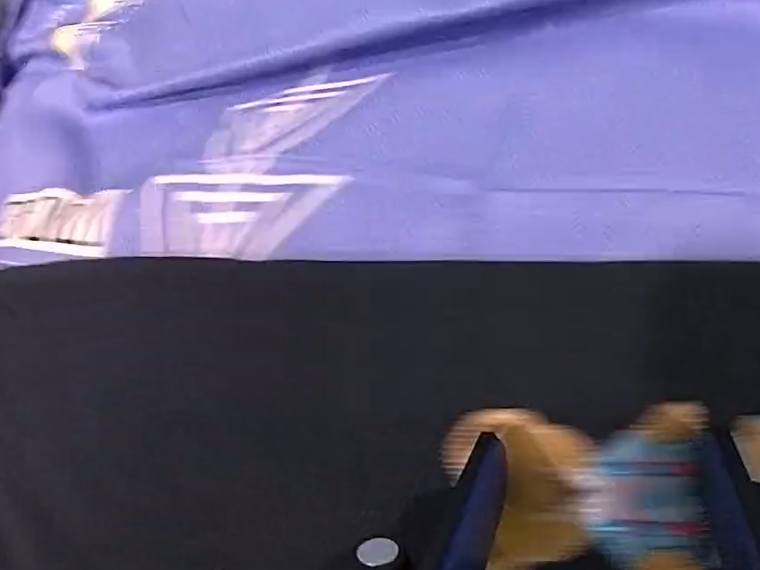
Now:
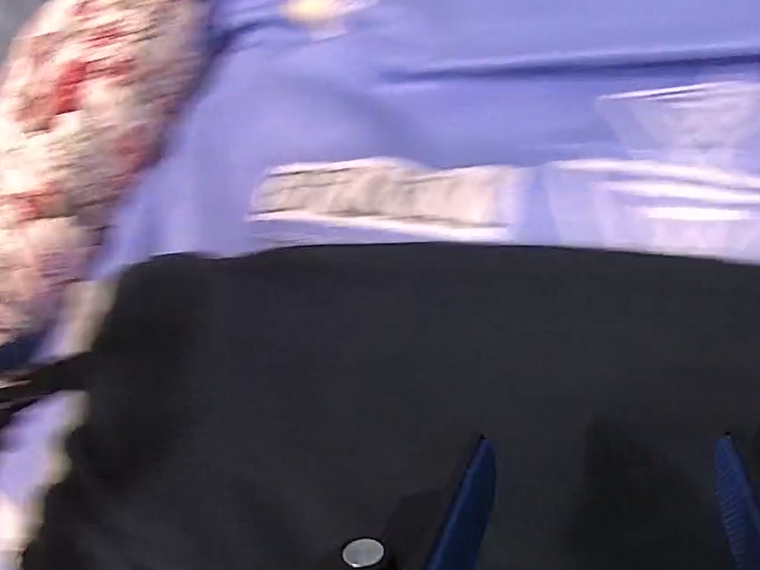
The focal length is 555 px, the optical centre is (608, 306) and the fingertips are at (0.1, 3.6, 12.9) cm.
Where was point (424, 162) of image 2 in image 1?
[85, 188]
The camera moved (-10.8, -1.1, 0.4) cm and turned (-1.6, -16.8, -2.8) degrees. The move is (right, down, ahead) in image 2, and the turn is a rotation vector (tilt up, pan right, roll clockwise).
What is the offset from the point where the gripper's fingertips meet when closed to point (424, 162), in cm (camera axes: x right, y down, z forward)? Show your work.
Same point in image 1: (85, 188)
Lens distortion: too large to triangulate
Depth by eye ≈ 23.7 cm
Right of the camera ≈ -8.4 cm
Down from the camera ≈ -6.6 cm
Offset = (right, down, depth) − fingertips = (-8.4, -6.6, 23.7) − (0.1, 3.6, 12.9) = (-8.5, -10.2, 10.8) cm
Between the fingers? no
